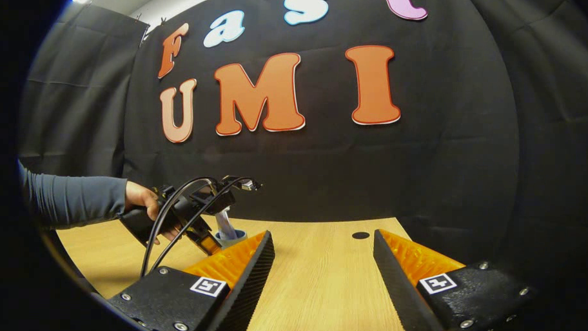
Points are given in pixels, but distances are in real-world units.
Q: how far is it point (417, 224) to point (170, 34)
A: approximately 166.0 centimeters
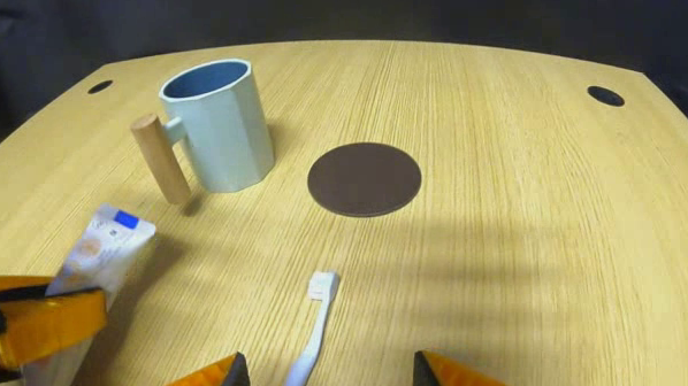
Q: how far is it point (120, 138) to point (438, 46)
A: approximately 42.1 centimeters
